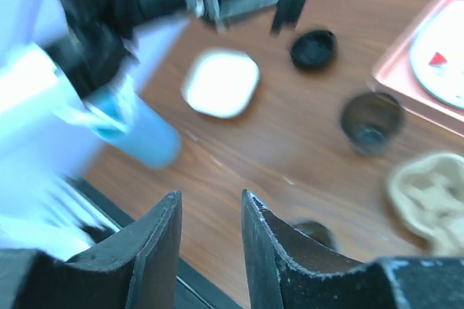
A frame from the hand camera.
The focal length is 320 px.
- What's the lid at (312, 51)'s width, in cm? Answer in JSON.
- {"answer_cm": 8.5}
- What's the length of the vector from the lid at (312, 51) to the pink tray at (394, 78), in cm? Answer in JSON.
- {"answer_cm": 16.3}
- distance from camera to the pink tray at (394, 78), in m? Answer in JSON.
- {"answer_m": 0.554}
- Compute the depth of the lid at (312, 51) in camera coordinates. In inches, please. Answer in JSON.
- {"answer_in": 25.0}
